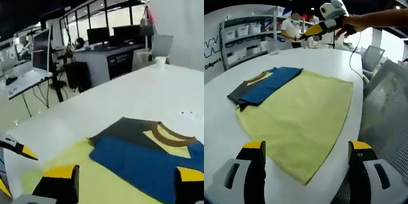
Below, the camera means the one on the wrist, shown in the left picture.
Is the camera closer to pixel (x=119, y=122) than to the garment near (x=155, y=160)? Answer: No
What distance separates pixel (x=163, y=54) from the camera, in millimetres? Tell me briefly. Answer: In camera coordinates, pixel (x=163, y=54) has a depth of 1968 millimetres.
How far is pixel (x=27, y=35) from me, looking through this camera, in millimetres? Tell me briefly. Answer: The depth of pixel (x=27, y=35) is 4809 millimetres.
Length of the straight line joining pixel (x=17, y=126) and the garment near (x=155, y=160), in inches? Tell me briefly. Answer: Between pixel (x=17, y=126) and the garment near (x=155, y=160), the distance is 22.4 inches.
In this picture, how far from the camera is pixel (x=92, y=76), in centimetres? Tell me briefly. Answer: The distance from the camera to pixel (x=92, y=76) is 263.5 centimetres.
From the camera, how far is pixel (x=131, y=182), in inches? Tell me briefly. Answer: Pixel (x=131, y=182) sits 10.0 inches from the camera.
